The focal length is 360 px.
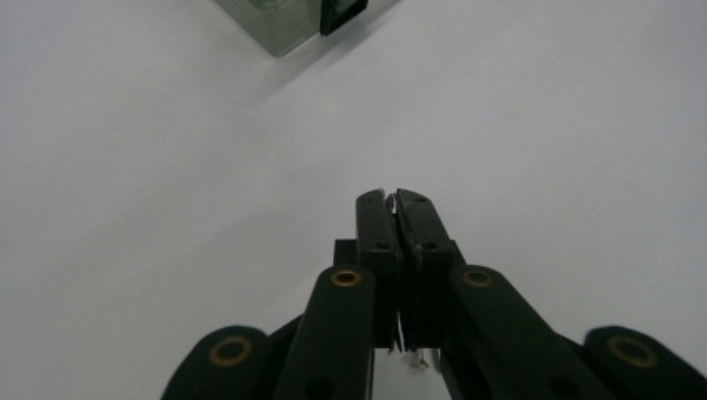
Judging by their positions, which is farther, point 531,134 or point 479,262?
point 531,134

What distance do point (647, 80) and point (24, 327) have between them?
0.285 m

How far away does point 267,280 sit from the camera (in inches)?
5.33

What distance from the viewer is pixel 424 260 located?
0.077 m

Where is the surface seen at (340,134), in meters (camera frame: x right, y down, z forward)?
(-0.006, -0.029, 0.157)

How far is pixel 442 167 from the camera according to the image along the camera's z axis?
0.155m

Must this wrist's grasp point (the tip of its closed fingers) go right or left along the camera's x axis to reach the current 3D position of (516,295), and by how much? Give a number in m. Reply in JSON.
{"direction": "right", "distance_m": 0.020}

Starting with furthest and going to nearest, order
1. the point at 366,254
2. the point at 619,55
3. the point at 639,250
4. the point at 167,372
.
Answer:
1. the point at 619,55
2. the point at 639,250
3. the point at 167,372
4. the point at 366,254

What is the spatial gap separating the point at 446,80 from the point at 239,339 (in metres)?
0.148

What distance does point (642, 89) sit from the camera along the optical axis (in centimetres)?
17.6

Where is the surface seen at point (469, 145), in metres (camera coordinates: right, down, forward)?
(0.051, -0.024, 0.159)

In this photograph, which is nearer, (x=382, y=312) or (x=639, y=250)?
(x=382, y=312)

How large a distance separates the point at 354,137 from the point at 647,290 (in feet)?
0.442

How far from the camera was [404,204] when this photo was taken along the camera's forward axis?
9.7 centimetres

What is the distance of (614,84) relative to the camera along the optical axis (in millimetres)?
176

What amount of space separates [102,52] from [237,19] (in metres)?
0.062

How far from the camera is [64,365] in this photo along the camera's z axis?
4.80 inches

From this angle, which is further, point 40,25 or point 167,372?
point 40,25

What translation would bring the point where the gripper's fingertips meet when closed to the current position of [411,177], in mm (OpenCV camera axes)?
(14, -17, 39)

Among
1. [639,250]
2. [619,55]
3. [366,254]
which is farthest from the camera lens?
[619,55]

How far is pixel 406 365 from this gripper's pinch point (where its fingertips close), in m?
0.055

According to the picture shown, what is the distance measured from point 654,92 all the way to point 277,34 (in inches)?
7.15

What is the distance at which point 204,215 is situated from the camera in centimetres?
14.1

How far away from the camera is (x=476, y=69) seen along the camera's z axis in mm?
172

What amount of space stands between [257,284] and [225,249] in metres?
0.018

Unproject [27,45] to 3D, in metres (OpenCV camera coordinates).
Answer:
(-0.145, -0.069, 0.160)

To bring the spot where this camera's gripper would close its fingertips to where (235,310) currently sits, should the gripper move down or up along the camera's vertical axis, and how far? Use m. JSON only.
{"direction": "down", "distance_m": 0.033}
